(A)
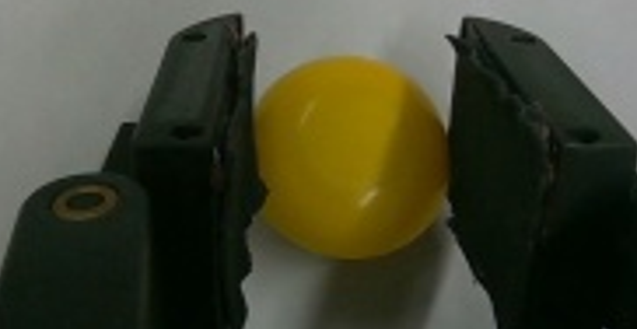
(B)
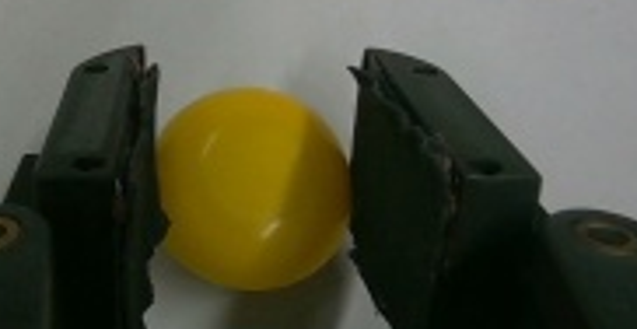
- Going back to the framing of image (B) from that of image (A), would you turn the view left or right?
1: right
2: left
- 1: right
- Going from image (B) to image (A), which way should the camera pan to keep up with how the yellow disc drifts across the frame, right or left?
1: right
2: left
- 1: right
